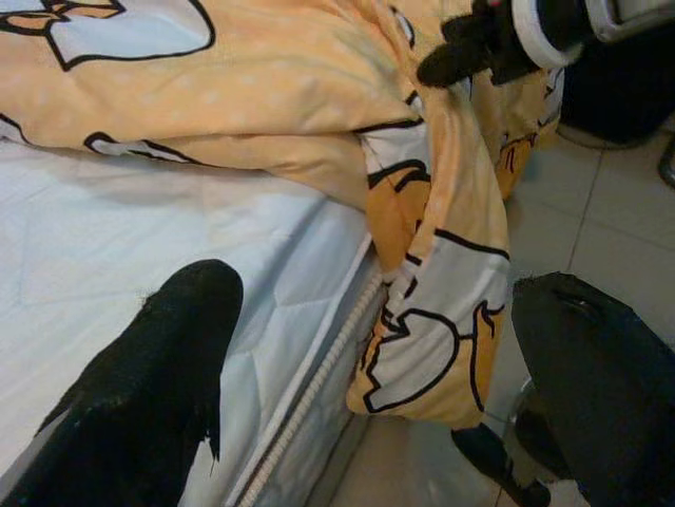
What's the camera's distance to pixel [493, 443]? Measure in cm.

78.7

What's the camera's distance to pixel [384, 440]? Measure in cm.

82.9

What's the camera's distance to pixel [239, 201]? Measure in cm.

32.5

